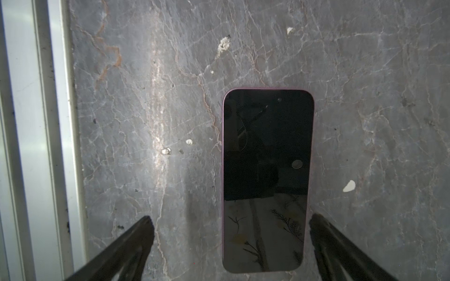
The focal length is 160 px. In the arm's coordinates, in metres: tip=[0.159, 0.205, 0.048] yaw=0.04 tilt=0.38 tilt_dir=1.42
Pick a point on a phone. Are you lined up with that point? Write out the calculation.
Phone: at (268, 116)
Spot straight below the gripper: (225, 193)
Error right in the picture ~ 0.034 m
Error up in the picture ~ 0.061 m
Picture right, in the arm's axes = (cos(yaw), sin(yaw)) = (cos(0.04), sin(0.04)) = (0.999, 0.040)
Picture up, in the arm's axes = (-sin(yaw), cos(yaw)) = (-0.040, 0.999)
Move = error right * picture right + error up * picture up = 0.034 * (0.999, 0.040) + 0.061 * (-0.040, 0.999) = (0.032, 0.062) m
Target = tip + move = (0.159, 0.205) + (0.032, 0.062) = (0.191, 0.267) m
Length of the move = sqrt(0.032**2 + 0.062**2) = 0.070 m
Lined up (within 0.02 m)? 0.070 >= 0.02, so no
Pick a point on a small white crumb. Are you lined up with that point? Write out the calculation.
Small white crumb: at (350, 185)
Spot straight below the gripper: (225, 193)
Error right in the picture ~ 0.112 m
Error up in the picture ~ 0.004 m
Picture right, in the arm's axes = (cos(yaw), sin(yaw)) = (cos(0.04), sin(0.04)) = (0.999, 0.040)
Picture up, in the arm's axes = (-sin(yaw), cos(yaw)) = (-0.040, 0.999)
Move = error right * picture right + error up * picture up = 0.112 * (0.999, 0.040) + 0.004 * (-0.040, 0.999) = (0.112, 0.008) m
Target = tip + move = (0.159, 0.205) + (0.112, 0.008) = (0.271, 0.213) m
Length of the move = sqrt(0.112**2 + 0.008**2) = 0.112 m
Lined up (within 0.02 m)? 0.112 >= 0.02, so no
